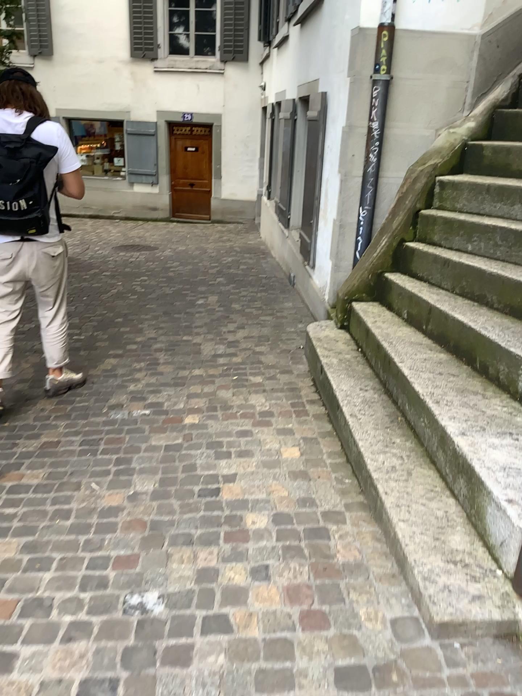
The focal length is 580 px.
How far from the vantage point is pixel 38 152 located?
9.04 ft

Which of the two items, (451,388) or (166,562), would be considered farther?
(451,388)

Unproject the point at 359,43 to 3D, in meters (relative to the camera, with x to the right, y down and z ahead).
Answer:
(0.66, -1.98, 3.86)

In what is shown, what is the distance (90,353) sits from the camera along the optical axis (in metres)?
4.18

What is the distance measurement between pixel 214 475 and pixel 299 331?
7.10 ft

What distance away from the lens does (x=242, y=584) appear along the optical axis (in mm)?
1888

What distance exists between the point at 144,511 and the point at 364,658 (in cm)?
104

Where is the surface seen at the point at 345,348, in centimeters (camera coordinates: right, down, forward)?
(54, 5, 363)

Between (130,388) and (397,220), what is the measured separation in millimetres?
2038

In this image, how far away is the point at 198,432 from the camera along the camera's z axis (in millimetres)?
2961

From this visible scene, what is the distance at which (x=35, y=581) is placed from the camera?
6.31ft

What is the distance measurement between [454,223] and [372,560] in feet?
7.90

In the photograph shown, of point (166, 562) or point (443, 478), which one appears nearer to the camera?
point (166, 562)

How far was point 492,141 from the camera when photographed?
12.6ft

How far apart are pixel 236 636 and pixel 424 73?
3681 mm

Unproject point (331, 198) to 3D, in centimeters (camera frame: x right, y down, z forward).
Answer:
(54, -106, 432)

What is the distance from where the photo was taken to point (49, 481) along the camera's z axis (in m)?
2.52

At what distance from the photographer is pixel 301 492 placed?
7.95ft

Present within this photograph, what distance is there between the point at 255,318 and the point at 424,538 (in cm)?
314

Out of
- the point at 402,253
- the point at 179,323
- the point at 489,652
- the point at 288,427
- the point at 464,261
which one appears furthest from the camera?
the point at 179,323

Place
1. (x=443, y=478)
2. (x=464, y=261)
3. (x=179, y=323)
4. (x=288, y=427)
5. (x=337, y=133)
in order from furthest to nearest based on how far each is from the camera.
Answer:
(x=179, y=323) → (x=337, y=133) → (x=464, y=261) → (x=288, y=427) → (x=443, y=478)

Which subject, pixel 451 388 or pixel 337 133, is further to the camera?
pixel 337 133

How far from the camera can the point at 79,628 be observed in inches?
68.0
